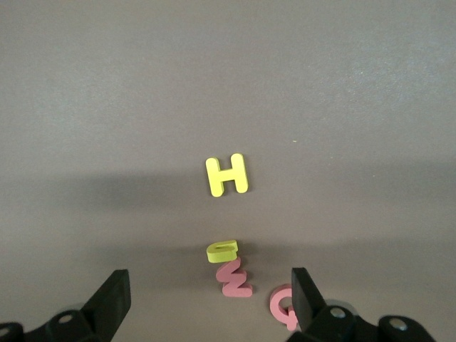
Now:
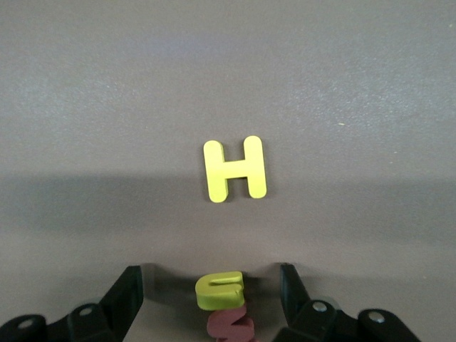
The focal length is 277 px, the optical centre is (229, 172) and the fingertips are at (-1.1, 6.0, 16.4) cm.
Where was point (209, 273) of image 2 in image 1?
[214, 240]
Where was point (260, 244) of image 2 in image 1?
[247, 221]
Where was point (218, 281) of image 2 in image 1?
[220, 246]
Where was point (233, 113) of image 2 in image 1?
[223, 137]
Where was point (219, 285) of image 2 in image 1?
[221, 248]
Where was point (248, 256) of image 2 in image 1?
[239, 229]
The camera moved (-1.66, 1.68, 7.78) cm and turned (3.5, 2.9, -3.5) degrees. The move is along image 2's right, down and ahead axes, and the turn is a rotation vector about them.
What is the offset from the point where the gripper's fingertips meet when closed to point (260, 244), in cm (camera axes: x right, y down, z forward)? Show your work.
Match in image 1: (247, 221)
Lens distortion: small
Corrected for the turn = (247, 221) rotated by (-3.5, -2.9, 3.5) degrees = (230, 239)
Parallax in x = 230 − 260 = -30 px
Pixels from centre = 230 − 229 = 1 px
Depth = (focal length × move right − pixels from centre × move ahead) / parallax = (277 × (-1.66) − 1 × 7.78) / (-30) = (-459.82 − 7.78) / (-30) = -467.6 / (-30) = 15.6 cm
Right of the camera = (x − centre x) × depth / focal length = (260 − 229) × 15.6 / 277 = 1.7 cm
Down from the camera = (y − centre y) × depth / focal length = (244 − 172) × 15.6 / 277 = 4.1 cm
Offset = (right, down, depth) − fingertips = (1.7, 4.1, 15.6) − (-1.1, 6.0, 16.4) = (2.8, -1.9, -0.8) cm
Between the fingers? no
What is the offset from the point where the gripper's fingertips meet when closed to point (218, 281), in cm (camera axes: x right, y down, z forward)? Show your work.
Match in image 1: (220, 246)
Lens distortion: small
Corrected for the turn = (220, 246) rotated by (-3.5, -2.9, 3.5) degrees = (201, 264)
Parallax in x = 201 − 218 = -17 px
Pixels from centre = 201 − 229 = -28 px
Depth = (focal length × move right − pixels from centre × move ahead) / parallax = (277 × (-1.66) − (-28) × 7.78) / (-17) = (-459.82 − (-217.84)) / (-17) = -241.98 / (-17) = 14.2 cm
Right of the camera = (x − centre x) × depth / focal length = (218 − 229) × 14.2 / 277 = -0.6 cm
Down from the camera = (y − centre y) × depth / focal length = (281 − 172) × 14.2 / 277 = 5.6 cm
Offset = (right, down, depth) − fingertips = (-0.6, 5.6, 14.2) − (-1.1, 6.0, 16.4) = (0.5, -0.4, -2.2) cm
Between the fingers? yes
